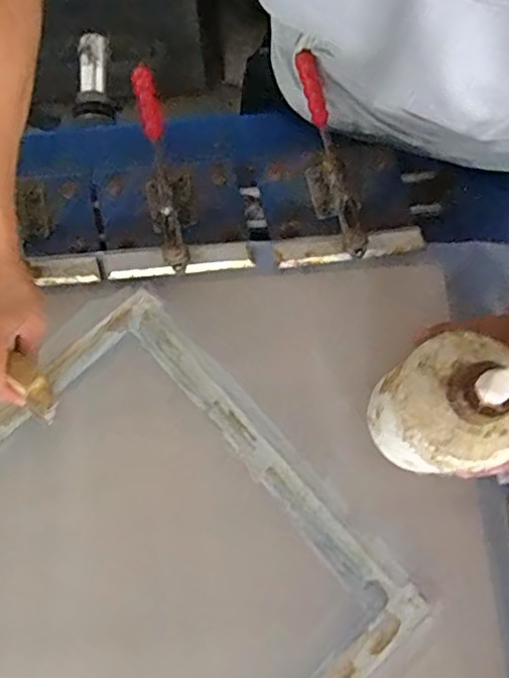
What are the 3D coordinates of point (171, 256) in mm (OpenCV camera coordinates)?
(-78, -78, 571)

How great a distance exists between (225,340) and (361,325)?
135mm

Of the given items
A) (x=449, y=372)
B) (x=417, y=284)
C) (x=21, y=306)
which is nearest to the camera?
(x=449, y=372)

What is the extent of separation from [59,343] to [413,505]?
36.4cm

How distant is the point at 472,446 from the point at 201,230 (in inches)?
13.62

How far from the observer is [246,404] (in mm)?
575

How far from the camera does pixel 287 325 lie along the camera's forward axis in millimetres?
602

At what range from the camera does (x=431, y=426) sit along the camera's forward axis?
0.411 meters

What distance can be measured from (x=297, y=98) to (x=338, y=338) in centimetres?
26.5

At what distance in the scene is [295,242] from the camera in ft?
1.982

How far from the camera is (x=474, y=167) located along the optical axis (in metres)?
0.647

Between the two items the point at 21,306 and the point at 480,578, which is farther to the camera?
the point at 480,578

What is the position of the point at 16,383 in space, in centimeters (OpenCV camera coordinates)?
(-18.8, 3.5, 48.6)

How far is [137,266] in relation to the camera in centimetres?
60.9

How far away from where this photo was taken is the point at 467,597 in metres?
0.539

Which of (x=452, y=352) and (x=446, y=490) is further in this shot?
(x=446, y=490)

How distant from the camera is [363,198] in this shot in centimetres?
62.8

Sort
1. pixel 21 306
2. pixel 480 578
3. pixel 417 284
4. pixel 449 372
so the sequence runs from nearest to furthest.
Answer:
1. pixel 449 372
2. pixel 21 306
3. pixel 480 578
4. pixel 417 284

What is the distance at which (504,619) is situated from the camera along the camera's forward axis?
531 millimetres

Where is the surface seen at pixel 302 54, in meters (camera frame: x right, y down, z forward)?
(0.048, -0.281, 0.587)

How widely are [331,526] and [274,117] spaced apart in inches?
16.68

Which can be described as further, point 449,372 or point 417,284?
point 417,284

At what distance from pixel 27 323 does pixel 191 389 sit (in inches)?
6.37
